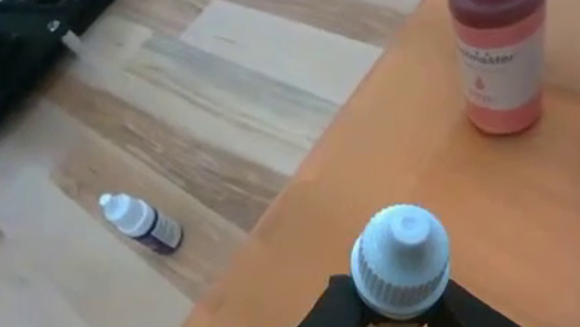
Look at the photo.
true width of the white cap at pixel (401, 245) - 17 mm
